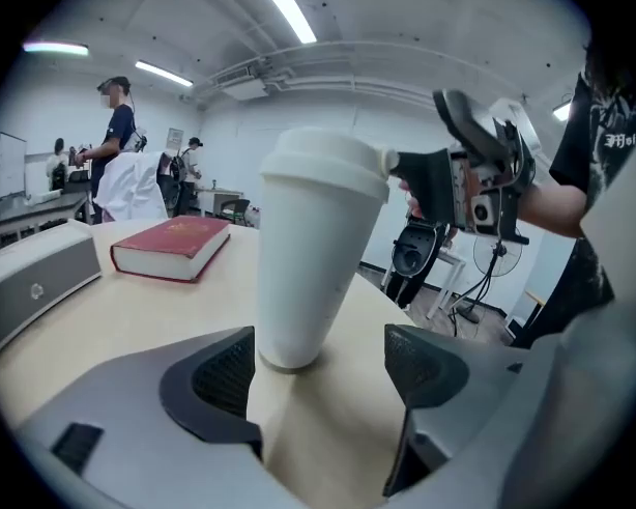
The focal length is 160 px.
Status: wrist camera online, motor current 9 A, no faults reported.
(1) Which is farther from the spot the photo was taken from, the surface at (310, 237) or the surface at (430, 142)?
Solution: The surface at (430, 142).
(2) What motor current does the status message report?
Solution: 9 A
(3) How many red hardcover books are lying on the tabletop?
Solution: One red book
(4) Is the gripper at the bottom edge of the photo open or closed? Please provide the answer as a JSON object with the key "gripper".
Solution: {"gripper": "open"}
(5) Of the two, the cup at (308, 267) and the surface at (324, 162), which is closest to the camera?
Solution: The surface at (324, 162).
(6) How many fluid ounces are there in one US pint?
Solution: There are 16 US fluid ounces in one US pint.
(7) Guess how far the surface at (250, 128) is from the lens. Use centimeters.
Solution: 281 cm.
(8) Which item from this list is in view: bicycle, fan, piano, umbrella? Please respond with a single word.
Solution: Fan
